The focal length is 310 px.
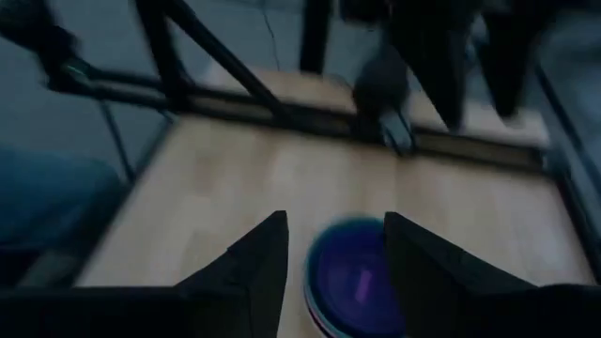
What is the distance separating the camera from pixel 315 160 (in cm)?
55.1

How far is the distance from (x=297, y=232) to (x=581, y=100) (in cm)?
235.8

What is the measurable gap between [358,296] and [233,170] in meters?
0.289

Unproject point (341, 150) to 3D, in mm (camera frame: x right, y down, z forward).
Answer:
(72, -36, 567)

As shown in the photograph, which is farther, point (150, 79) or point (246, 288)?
point (150, 79)

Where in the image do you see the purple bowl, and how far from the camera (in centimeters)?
[357, 276], 37.6 centimeters

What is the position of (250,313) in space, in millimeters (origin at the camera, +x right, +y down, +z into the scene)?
(-10, 28, 60)

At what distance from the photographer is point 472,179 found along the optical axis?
21.60 inches

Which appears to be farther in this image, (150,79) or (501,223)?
(150,79)

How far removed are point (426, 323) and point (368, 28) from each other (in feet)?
0.635

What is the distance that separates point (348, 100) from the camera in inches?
25.11

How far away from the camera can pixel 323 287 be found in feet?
1.140

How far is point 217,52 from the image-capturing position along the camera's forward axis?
0.491 m

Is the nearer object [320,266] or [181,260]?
[320,266]

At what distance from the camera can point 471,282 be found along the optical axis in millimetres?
59

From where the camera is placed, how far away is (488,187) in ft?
1.775

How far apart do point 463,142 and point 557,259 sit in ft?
0.791

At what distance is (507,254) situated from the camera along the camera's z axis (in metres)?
0.466
